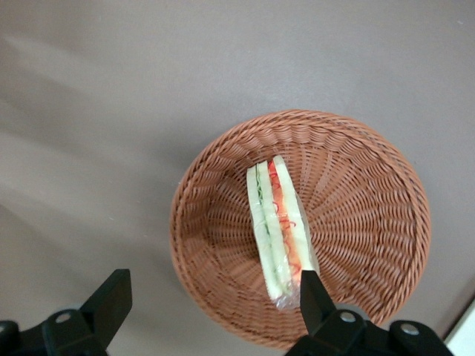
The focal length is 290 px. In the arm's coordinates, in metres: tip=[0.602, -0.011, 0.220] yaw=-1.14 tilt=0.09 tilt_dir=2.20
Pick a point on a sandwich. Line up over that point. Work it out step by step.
Sandwich: at (277, 226)
Spot straight below the gripper: (242, 194)
Gap right in the image ≈ 0.039 m
Gap up in the image ≈ -0.015 m
Image right, in the arm's axes = (cos(yaw), sin(yaw)) = (cos(-1.14), sin(-1.14)) = (0.418, -0.909)
Image up, in the arm's axes = (-sin(yaw), cos(yaw)) = (0.909, 0.418)
Move = gap right · image right + gap up · image up = 0.039 · (0.418, -0.909) + (-0.015) · (0.909, 0.418) = (0.003, -0.042) m
Goal = tip + move = (0.602, -0.011) + (0.003, -0.042) = (0.605, -0.053) m
Distance to move = √(0.003² + (-0.042)²) = 0.042 m
Lined up before the move (within 0.02 m)? 0.042 ≥ 0.02, so no
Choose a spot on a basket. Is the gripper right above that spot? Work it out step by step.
Basket: at (356, 185)
Spot straight below the gripper: (242, 194)
Gap right in the image ≈ 0.139 m
Gap up in the image ≈ 0.011 m
Image right, in the arm's axes = (cos(yaw), sin(yaw)) = (cos(-1.14), sin(-1.14)) = (0.418, -0.909)
Image up, in the arm's axes = (-sin(yaw), cos(yaw)) = (0.909, 0.418)
Move = gap right · image right + gap up · image up = 0.139 · (0.418, -0.909) + 0.011 · (0.909, 0.418) = (0.068, -0.122) m
Goal = tip + move = (0.602, -0.011) + (0.068, -0.122) = (0.670, -0.133) m
Distance to move = √(0.068² + (-0.122)²) = 0.140 m
Lined up (within 0.02 m)? 0.140 ≥ 0.02, so no
